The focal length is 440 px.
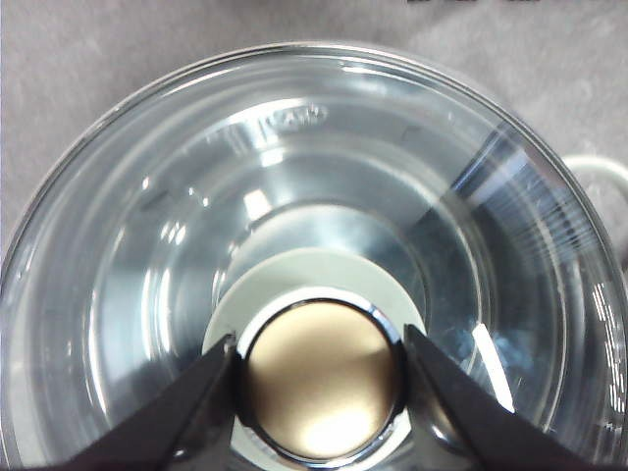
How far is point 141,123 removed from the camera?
7.09 inches

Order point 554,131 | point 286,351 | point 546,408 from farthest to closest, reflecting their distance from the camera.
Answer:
point 554,131, point 546,408, point 286,351

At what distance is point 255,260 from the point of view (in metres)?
0.272

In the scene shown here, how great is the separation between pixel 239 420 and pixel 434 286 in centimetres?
19.0

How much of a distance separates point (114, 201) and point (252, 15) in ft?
0.641

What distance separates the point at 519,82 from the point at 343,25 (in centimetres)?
13.4

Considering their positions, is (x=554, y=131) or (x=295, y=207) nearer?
(x=295, y=207)

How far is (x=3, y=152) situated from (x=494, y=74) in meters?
0.356

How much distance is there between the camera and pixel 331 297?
0.350 ft

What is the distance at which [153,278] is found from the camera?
0.236m

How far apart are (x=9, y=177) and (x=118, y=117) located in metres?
0.205

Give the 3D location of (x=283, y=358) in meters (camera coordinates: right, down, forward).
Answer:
(-0.010, 0.029, 0.104)

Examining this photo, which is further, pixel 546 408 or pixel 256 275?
pixel 546 408

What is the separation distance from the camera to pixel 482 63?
324 millimetres

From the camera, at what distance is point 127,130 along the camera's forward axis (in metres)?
0.179

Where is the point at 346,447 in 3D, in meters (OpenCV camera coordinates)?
(0.005, 0.049, 0.102)

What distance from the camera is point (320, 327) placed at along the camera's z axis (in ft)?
0.345

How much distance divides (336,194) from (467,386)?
19.1 centimetres

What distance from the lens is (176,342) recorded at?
250 mm

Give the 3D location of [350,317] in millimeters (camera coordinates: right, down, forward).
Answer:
(6, 20, 106)

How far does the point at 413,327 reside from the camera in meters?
0.109

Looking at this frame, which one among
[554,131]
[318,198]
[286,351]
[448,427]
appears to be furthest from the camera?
[554,131]

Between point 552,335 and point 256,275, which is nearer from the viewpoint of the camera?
point 256,275
